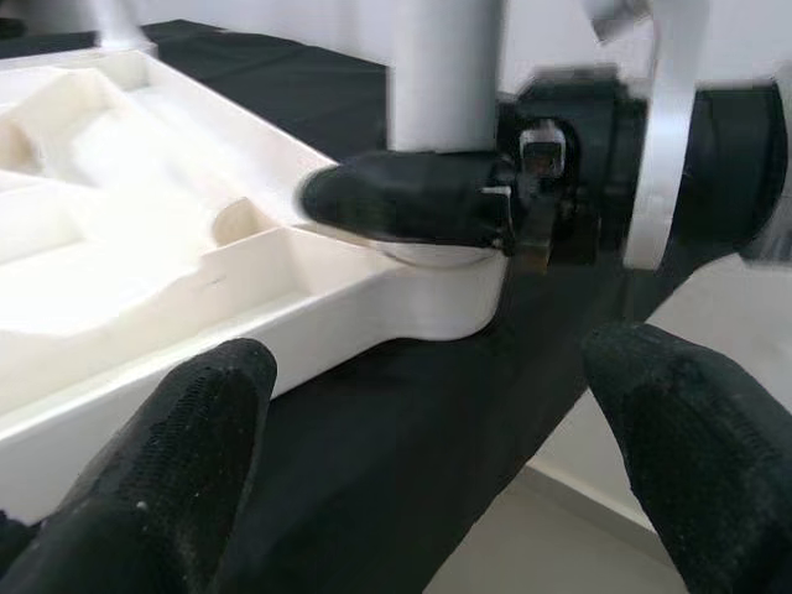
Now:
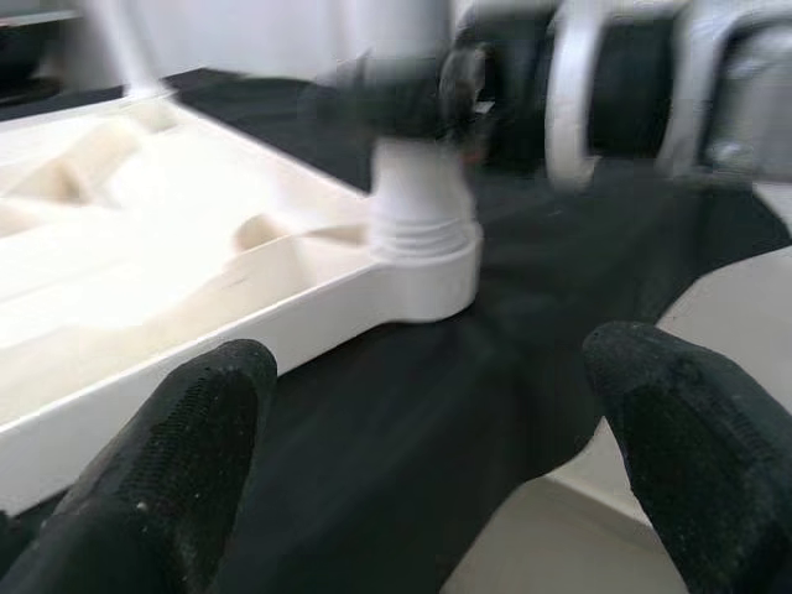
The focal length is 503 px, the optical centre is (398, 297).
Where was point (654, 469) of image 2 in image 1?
on the gripper
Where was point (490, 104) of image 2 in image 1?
moved
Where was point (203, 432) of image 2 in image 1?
on the gripper
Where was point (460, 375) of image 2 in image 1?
[480, 407]
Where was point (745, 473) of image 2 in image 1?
on the gripper
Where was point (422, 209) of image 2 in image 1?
hidden
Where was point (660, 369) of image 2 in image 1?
on the gripper
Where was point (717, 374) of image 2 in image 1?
on the gripper
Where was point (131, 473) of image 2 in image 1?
on the gripper
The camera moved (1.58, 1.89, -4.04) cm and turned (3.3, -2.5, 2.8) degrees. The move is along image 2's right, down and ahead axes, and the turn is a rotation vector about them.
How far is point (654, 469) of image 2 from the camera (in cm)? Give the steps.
In image 1: it moves with the camera, so can't triangulate
Estimated depth ≈ 7.8 cm
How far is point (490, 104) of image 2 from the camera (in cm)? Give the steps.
In image 1: it moved, so can't triangulate
Estimated depth ≈ 19.0 cm
